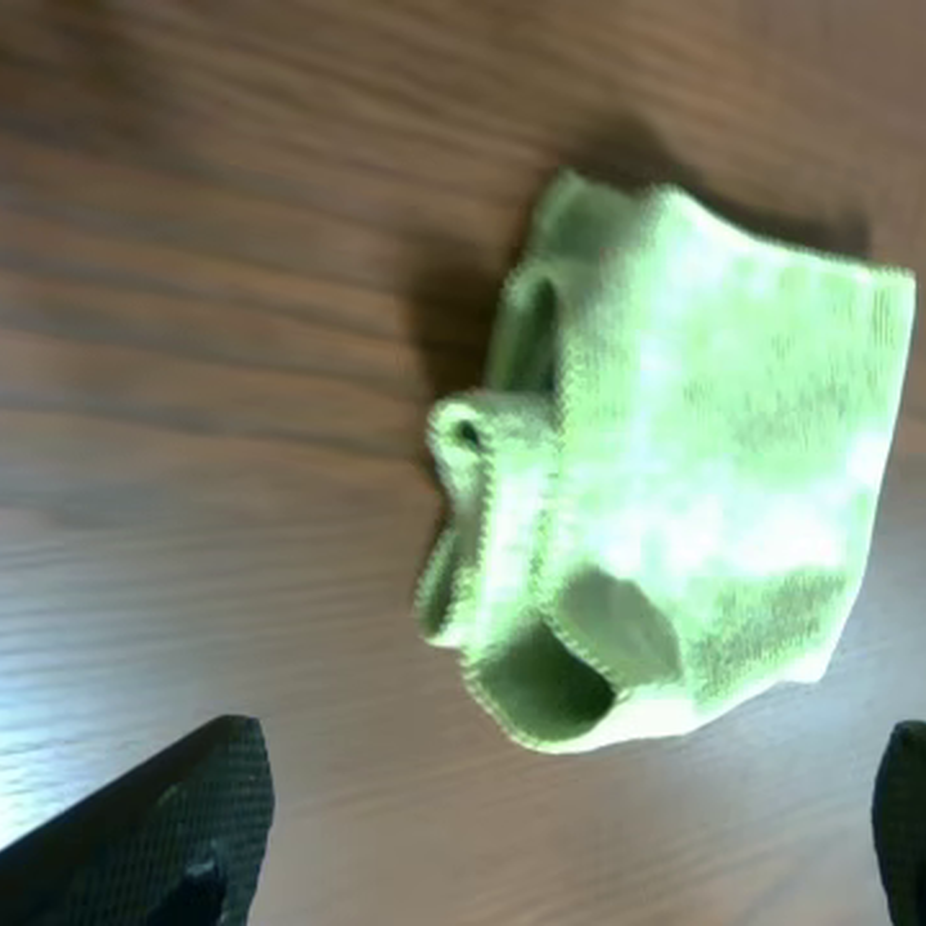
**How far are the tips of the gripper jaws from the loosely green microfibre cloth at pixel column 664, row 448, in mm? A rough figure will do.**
117

